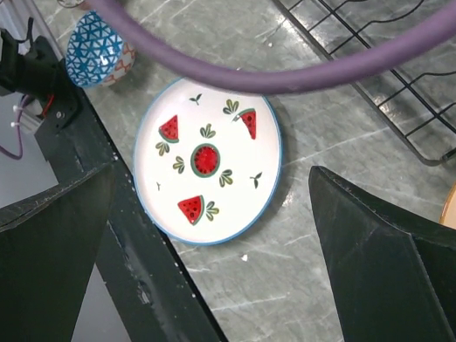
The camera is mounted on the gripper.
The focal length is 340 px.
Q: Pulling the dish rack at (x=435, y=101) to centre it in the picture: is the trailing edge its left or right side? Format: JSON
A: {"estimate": "right"}
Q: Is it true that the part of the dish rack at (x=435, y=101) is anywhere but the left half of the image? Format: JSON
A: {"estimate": "yes"}
